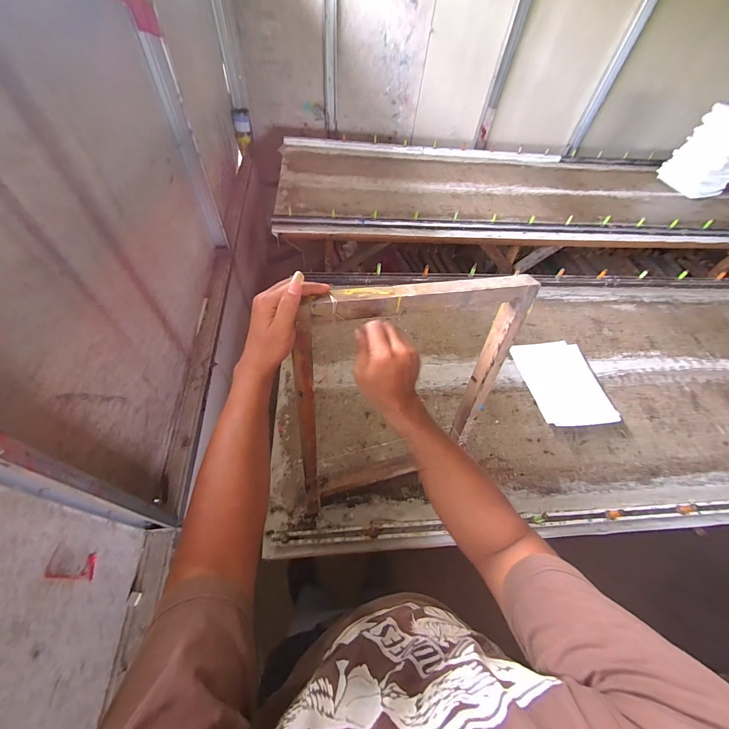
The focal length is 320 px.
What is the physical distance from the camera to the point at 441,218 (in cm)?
146.2

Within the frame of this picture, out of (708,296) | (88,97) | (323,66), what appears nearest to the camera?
(88,97)

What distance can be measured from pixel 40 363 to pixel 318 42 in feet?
6.561

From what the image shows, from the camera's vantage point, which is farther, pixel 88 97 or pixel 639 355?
pixel 639 355

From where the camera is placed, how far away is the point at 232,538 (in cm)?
34.4

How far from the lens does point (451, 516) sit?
42.6 cm

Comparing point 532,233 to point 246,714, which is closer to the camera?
point 246,714

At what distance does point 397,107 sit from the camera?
74.04 inches

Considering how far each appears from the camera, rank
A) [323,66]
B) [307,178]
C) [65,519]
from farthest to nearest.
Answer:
[323,66], [307,178], [65,519]

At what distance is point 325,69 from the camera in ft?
5.638

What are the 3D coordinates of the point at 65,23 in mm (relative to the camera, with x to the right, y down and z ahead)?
(-593, -676, 627)

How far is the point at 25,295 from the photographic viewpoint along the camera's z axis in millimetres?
534

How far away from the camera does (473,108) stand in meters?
1.884

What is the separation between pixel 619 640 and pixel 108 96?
1277mm

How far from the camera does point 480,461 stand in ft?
2.628

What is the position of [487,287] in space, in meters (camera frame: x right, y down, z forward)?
(0.190, -0.119, 0.488)

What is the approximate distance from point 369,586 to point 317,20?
2484 mm

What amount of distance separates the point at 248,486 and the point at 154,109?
3.815 feet

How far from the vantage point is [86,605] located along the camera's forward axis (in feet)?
2.022

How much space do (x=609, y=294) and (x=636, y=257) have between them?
0.964 m

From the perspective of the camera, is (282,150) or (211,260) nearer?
(211,260)

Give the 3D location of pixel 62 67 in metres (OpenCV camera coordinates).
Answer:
(-0.592, -0.583, 0.621)

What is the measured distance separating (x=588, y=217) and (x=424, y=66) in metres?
1.204
